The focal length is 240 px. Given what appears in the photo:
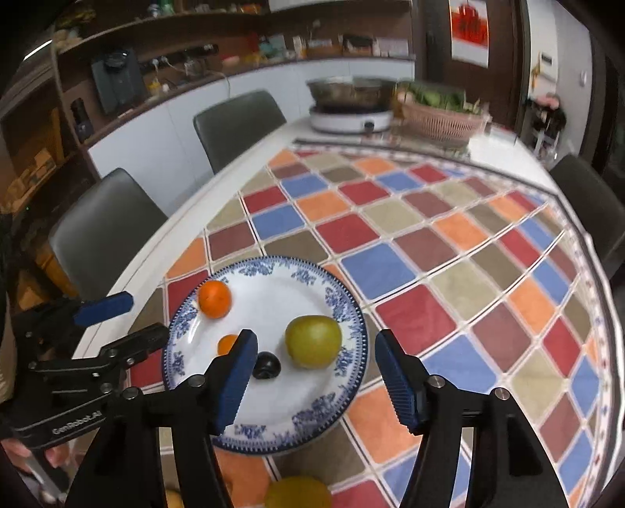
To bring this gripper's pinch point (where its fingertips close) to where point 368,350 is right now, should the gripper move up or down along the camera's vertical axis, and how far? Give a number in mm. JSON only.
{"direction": "down", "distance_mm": 35}

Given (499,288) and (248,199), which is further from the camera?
(248,199)

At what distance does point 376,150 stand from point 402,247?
1.040ft

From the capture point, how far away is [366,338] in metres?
0.210

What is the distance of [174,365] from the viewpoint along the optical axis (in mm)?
210

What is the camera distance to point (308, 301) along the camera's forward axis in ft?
0.835

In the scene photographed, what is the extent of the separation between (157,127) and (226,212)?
732mm

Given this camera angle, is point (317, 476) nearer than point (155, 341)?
No

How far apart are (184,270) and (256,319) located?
152 millimetres

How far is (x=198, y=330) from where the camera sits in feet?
0.800

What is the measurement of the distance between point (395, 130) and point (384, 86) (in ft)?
0.505

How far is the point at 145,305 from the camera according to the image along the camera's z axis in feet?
0.921

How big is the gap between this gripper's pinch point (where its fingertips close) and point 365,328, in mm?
100

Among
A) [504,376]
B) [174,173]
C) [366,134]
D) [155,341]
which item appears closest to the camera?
[155,341]

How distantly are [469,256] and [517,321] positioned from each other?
0.355 ft

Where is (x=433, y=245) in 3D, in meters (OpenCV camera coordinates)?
(0.155, -0.032, 0.291)

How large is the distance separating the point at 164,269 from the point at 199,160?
864 mm

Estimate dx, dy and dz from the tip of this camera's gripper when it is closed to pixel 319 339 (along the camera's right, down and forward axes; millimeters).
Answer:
(2, 19, 55)

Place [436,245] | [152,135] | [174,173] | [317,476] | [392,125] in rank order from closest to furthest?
[317,476], [436,245], [392,125], [152,135], [174,173]

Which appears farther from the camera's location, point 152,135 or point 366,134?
point 152,135

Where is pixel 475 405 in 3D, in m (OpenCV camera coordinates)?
(0.057, 0.049, 0.062)

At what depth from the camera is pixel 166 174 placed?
812 mm

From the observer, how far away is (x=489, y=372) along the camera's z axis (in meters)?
0.178

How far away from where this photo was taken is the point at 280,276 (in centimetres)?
27.6

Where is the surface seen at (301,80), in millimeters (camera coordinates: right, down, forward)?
(-108, -1387, 1368)

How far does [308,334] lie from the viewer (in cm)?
18.6

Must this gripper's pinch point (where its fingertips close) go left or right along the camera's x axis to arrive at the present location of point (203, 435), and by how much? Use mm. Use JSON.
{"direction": "left", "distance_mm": 33}
